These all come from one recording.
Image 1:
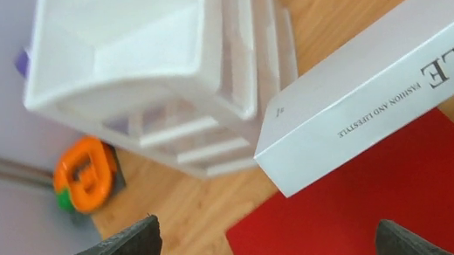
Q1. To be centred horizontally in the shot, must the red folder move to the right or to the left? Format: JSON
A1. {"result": "left"}

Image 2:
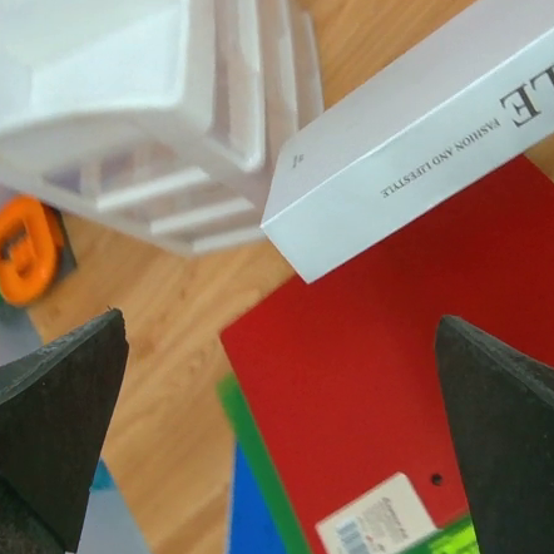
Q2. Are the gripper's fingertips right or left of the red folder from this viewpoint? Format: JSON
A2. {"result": "left"}

